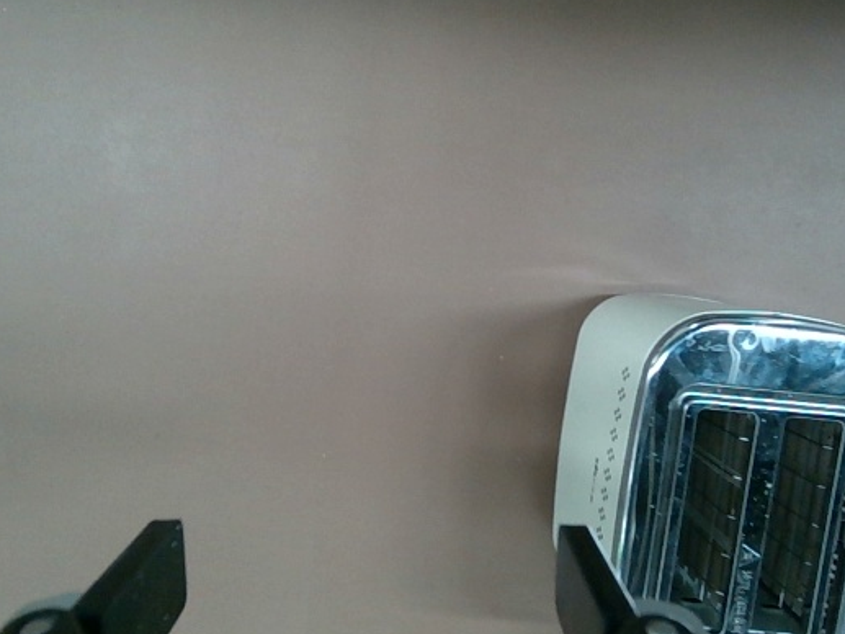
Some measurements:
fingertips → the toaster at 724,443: 30.2 cm
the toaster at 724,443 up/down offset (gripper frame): down 5.0 cm
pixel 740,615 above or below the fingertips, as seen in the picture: below
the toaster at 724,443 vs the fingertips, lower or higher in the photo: higher
